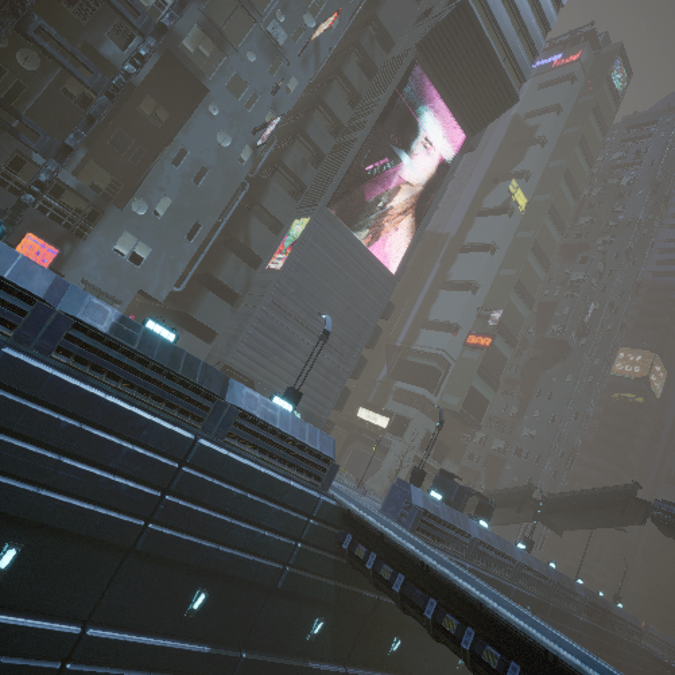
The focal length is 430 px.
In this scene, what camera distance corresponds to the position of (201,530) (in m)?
13.9

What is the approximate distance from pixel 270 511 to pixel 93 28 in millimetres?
24353

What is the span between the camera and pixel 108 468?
11883 millimetres

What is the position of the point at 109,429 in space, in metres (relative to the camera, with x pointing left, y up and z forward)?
(6.43, -2.56, 11.72)

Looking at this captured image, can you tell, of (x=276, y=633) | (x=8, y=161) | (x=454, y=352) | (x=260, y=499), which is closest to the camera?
(x=260, y=499)

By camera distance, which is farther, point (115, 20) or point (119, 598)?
point (115, 20)

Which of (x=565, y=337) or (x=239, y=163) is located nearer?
(x=239, y=163)

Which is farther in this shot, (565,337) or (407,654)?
(565,337)

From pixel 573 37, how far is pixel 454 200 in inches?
1206

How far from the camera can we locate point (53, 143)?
1830 centimetres

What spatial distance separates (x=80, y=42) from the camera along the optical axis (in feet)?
65.1

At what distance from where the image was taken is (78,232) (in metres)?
21.8

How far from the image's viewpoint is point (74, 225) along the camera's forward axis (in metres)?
20.9

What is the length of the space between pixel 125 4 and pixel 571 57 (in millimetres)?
67426

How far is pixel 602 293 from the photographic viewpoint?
66.1 metres

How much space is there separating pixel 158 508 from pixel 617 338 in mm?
75007

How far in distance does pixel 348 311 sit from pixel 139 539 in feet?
69.5

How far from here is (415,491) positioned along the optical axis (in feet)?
73.7

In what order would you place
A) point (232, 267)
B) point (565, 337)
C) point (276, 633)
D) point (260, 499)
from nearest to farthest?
1. point (260, 499)
2. point (276, 633)
3. point (232, 267)
4. point (565, 337)

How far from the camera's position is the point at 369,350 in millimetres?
60650

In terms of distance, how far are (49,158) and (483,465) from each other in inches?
2507

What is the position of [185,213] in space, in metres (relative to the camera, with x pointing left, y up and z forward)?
(9.01, 7.31, 24.34)

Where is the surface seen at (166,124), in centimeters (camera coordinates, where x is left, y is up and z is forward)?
(1140, 1412, 2706)
